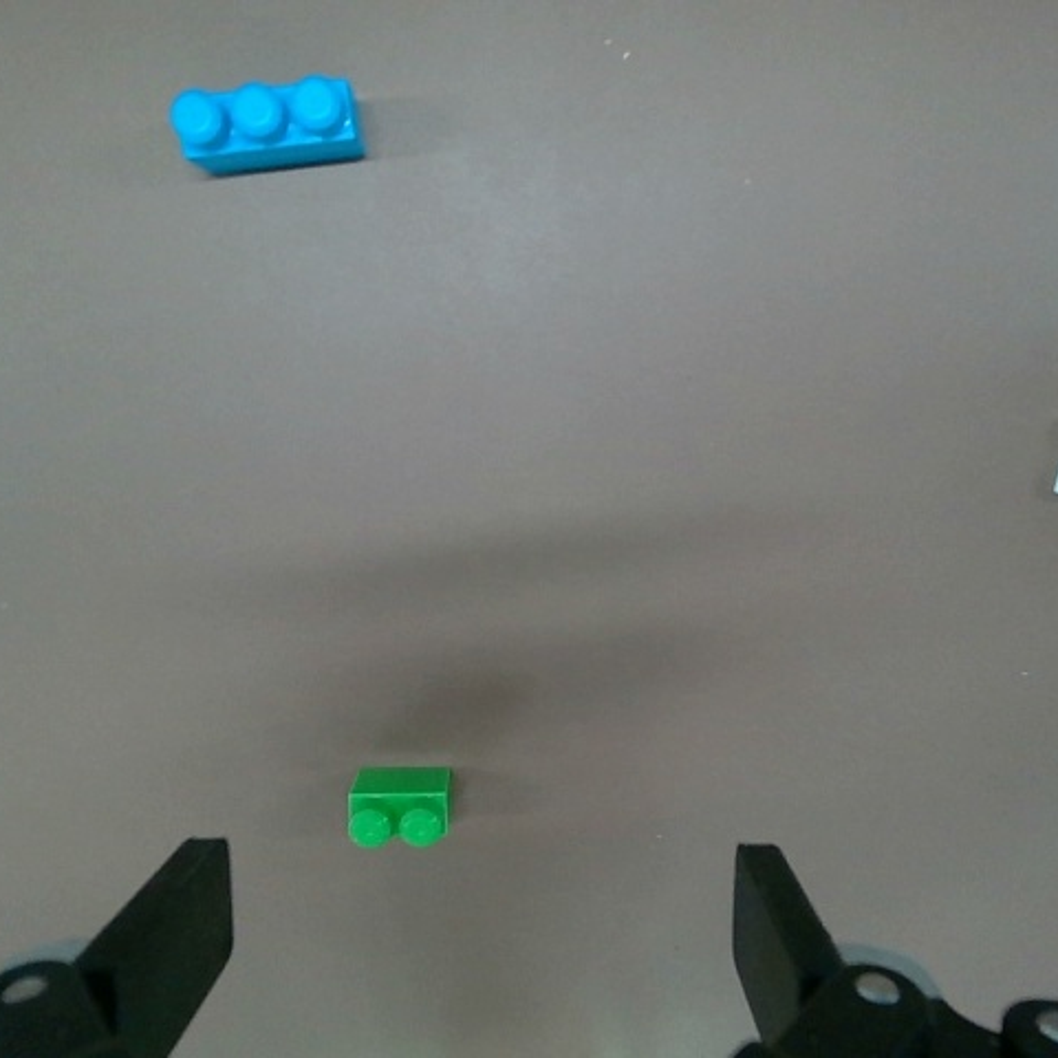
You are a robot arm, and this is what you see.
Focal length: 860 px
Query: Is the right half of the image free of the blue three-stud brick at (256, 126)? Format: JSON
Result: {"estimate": "yes"}
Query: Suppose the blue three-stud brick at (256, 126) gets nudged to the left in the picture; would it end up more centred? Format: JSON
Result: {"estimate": "no"}
